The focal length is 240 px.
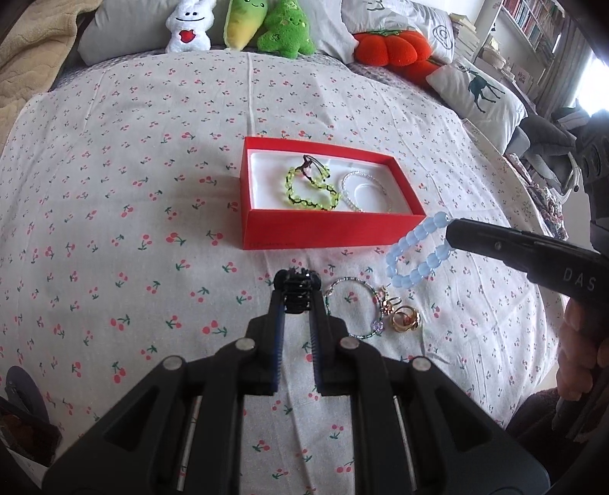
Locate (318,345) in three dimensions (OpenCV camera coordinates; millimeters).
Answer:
(5, 36, 82)

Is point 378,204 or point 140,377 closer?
point 140,377

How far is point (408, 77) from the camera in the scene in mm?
669

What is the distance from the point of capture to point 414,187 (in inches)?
13.12

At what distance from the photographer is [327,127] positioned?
1.090ft

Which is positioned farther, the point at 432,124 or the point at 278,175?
the point at 432,124

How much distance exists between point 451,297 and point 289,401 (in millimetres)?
224

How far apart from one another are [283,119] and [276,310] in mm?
301

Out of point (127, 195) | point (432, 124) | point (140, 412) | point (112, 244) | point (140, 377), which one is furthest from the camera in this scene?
point (432, 124)

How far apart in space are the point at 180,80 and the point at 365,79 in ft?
1.38

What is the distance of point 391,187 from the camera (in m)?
0.26

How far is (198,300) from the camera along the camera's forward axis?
17.0 centimetres

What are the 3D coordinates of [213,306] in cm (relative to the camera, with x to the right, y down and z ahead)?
(-7.0, 4.6, 17.2)

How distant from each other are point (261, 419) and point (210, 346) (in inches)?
2.65

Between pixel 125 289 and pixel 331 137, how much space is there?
12.28 inches

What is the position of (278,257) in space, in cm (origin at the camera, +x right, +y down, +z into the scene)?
(-2.4, 0.9, 21.2)

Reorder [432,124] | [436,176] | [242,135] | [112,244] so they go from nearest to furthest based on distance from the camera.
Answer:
[112,244] < [242,135] < [436,176] < [432,124]

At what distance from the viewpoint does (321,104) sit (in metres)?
0.35

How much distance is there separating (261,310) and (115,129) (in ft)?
1.05

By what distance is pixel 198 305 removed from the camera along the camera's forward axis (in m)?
0.17

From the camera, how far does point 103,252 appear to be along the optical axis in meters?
0.16

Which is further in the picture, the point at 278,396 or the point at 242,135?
the point at 242,135

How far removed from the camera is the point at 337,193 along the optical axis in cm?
21.8
